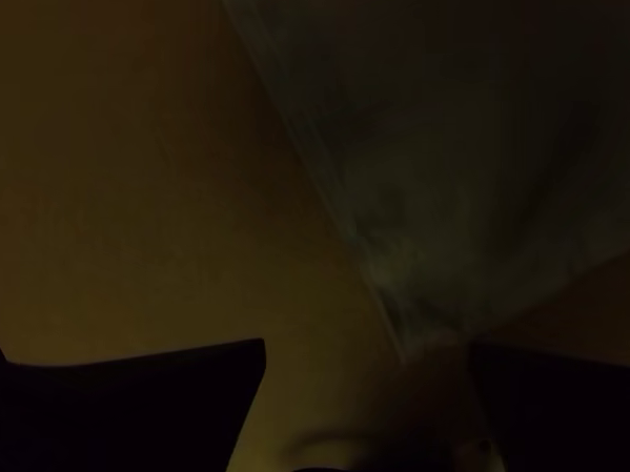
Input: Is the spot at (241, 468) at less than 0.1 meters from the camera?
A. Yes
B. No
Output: B. No
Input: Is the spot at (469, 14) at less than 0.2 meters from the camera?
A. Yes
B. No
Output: A. Yes
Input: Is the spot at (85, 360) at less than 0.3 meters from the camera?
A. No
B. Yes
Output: B. Yes
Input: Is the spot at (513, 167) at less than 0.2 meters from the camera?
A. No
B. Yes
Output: B. Yes
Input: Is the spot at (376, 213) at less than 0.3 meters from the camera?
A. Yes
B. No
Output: A. Yes
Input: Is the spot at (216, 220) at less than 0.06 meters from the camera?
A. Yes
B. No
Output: B. No
